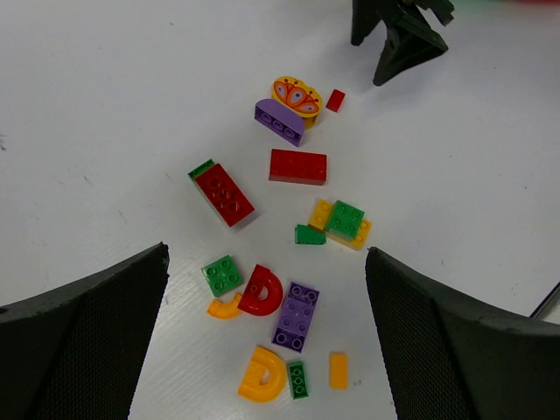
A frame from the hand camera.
> Is the purple brick seen at (x=296, y=315) nearer than 50cm to the camera or not?
(A) No
(B) Yes
B
> Is the point at (x=140, y=327) nearer than 20cm to the camera or not?
(A) No
(B) Yes
B
> Is the point at (x=423, y=245) nearer than 60cm to the camera or not?
(A) Yes
(B) No
A
> Is the point at (x=115, y=102) nearer than 17cm to the camera or not?
(A) No
(B) Yes
A
> Is the point at (x=30, y=236) nearer than 87cm to the camera or not?
(A) Yes
(B) No
A
> Is the point at (x=395, y=33) nearer than 10cm to the camera or not?
(A) No
(B) Yes
A
